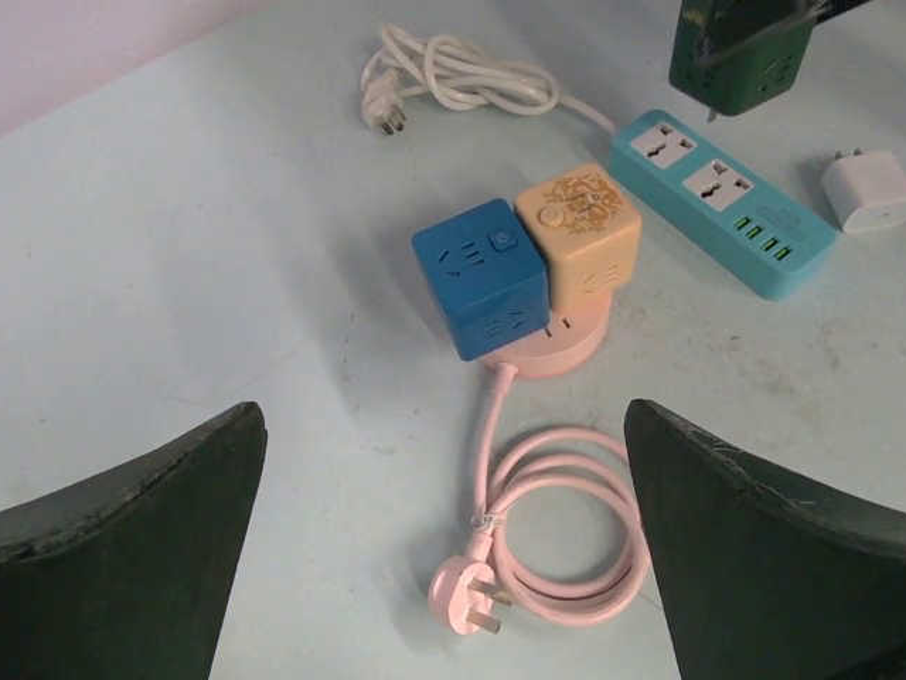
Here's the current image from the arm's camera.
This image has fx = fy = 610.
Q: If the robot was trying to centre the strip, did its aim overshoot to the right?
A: No
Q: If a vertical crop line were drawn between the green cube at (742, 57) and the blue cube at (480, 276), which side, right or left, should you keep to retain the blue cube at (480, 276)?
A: Left
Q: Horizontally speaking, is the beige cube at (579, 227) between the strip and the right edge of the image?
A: No
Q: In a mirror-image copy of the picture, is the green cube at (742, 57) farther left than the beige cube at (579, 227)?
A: Yes
